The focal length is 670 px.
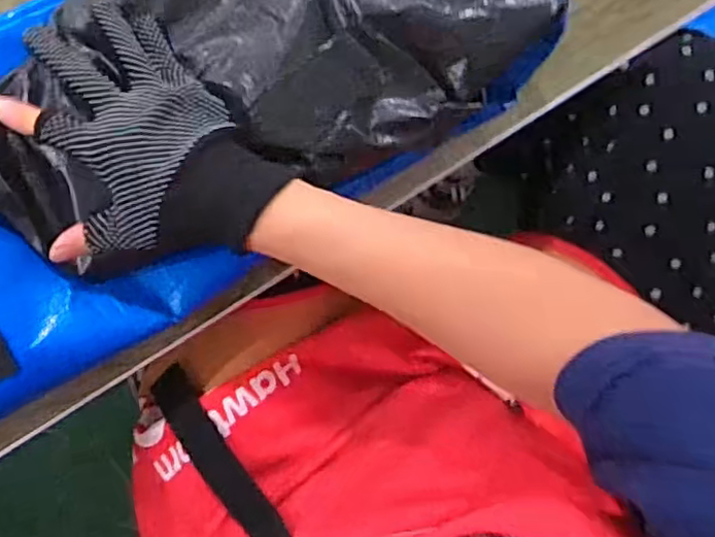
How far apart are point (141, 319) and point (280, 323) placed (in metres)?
0.12

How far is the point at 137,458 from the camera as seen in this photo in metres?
0.53

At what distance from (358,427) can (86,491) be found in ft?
1.80

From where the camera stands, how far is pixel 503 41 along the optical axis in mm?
379

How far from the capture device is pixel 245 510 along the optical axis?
47.5 centimetres

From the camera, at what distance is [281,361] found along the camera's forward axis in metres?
0.50

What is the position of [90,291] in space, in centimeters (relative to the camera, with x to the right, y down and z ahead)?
(-17.1, 1.6, 40.7)

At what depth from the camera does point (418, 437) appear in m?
0.50

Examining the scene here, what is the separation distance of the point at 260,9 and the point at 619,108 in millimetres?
273

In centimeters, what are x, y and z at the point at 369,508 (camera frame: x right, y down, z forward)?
(0.0, 14.8, 46.5)

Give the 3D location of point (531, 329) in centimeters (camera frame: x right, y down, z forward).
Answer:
(7.6, 2.5, 35.1)

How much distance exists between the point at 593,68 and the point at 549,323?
0.823 feet

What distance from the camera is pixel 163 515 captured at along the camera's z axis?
0.52 m

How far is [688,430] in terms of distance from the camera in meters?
0.31

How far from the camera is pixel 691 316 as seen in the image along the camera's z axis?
52.1cm

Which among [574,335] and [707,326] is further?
[707,326]

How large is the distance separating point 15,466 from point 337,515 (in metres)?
0.58

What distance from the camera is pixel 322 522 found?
0.47m

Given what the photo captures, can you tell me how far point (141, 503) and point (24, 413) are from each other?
0.535ft
